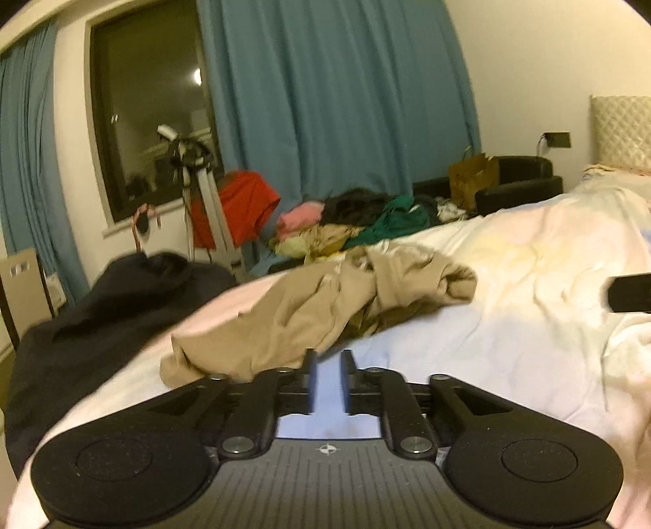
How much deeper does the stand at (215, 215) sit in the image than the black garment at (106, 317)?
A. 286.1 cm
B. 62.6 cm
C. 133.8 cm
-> B
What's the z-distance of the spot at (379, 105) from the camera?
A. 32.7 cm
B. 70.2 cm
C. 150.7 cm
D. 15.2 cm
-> C
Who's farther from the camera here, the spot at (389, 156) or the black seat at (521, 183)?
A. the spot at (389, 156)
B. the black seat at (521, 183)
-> A
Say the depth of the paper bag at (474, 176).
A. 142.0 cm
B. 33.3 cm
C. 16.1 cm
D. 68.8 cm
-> A
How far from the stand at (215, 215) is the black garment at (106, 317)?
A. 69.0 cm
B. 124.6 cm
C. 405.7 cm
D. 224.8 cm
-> A
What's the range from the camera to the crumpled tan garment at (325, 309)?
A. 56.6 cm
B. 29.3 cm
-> B
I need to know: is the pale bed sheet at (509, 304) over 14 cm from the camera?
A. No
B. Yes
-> B
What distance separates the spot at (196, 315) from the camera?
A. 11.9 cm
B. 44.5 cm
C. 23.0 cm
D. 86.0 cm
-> B
